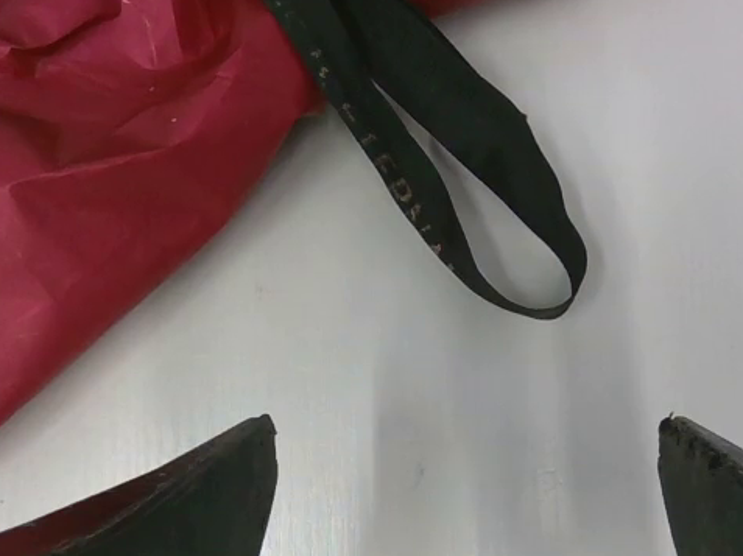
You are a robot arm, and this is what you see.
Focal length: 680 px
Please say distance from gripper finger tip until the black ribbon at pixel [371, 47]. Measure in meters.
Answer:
0.110 m.
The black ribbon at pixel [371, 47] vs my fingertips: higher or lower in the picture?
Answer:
Higher.
